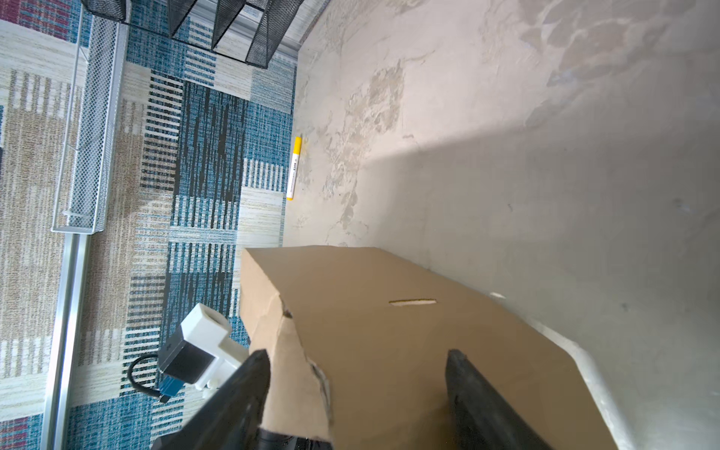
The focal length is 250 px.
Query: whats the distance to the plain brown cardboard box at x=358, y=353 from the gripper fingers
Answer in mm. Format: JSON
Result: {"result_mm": 11}
